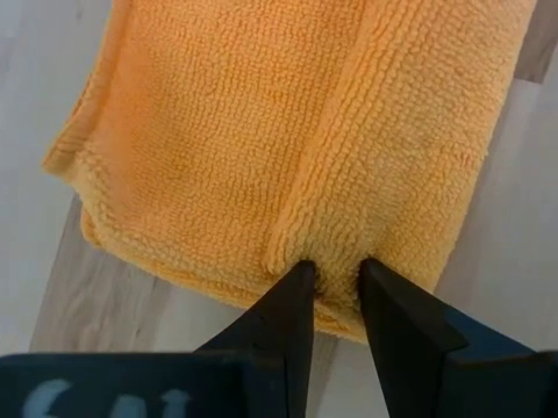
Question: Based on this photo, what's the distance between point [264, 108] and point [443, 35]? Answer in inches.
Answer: My estimate is 2.1 in.

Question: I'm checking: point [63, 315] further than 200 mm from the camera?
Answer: no

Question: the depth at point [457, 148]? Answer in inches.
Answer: That's 4.0 in.

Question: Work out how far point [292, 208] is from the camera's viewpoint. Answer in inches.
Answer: Maybe 4.2 in.

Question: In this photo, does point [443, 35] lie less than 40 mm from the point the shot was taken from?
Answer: no

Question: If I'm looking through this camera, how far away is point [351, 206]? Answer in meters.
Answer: Around 0.103 m.

